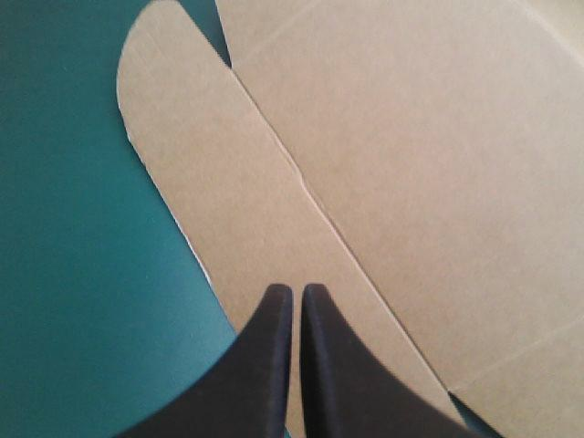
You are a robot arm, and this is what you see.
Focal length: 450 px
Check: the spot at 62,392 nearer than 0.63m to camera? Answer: Yes
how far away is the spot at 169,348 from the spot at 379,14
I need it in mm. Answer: approx 280mm
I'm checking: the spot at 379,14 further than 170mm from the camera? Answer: Yes
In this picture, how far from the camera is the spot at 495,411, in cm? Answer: Maybe 26.8cm.
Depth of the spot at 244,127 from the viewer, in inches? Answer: Maybe 13.5in.
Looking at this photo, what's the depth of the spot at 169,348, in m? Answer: Its depth is about 0.306m.
